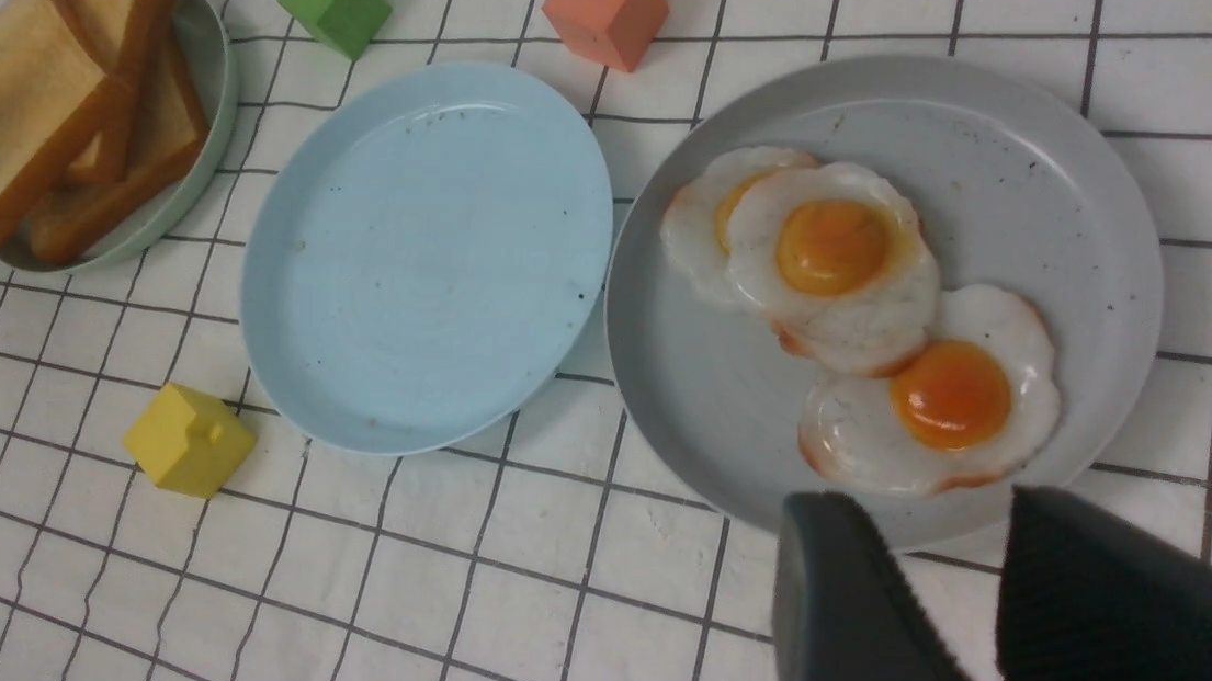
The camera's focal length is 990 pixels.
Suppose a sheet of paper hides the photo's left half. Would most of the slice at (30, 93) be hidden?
Yes.
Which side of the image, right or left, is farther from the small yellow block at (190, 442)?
Right.
